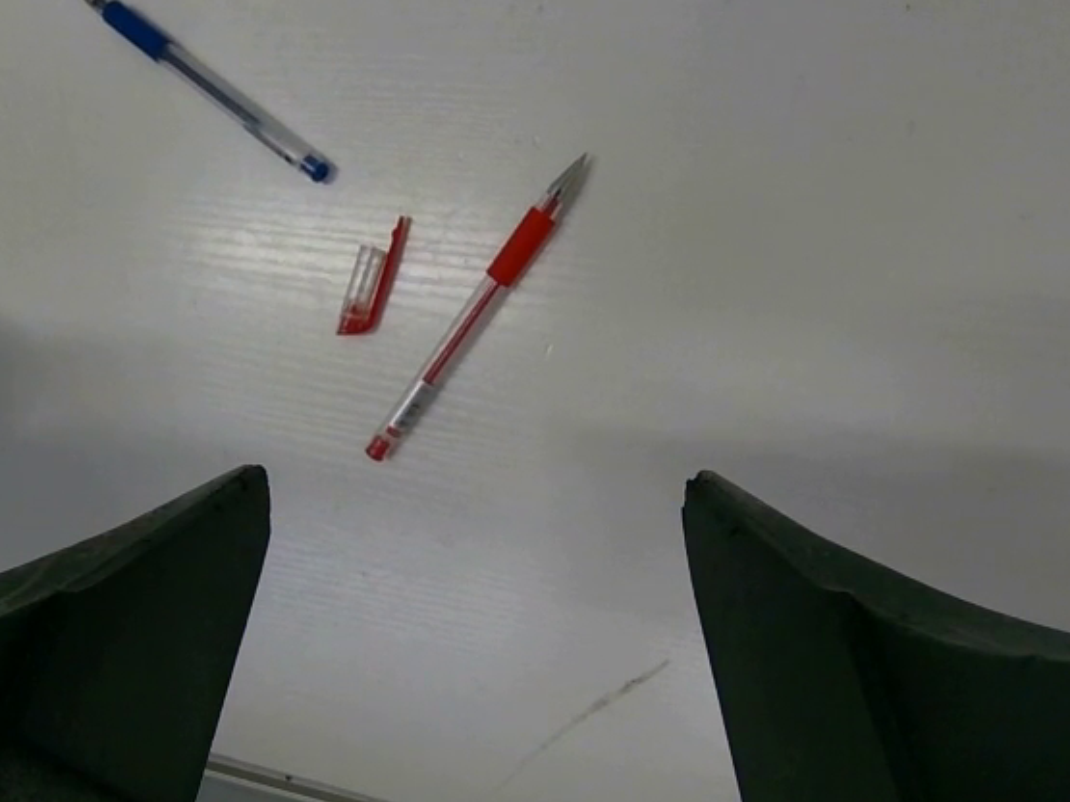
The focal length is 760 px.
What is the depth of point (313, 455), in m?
0.303
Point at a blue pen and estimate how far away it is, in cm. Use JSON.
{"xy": [124, 18], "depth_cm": 29.5}
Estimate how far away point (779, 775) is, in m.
0.097
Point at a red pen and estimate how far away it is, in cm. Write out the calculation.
Pixel: (517, 253)
Edge pixels: (374, 458), (585, 156)
Size in pixels = √((585 - 374)² + (458 - 156)²) = 368 px
True size ≈ 13.6 cm
Depth = focal length · true size / size in pixels = 760 · 13.6 / 368 = 28.1 cm
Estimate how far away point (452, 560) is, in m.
0.295
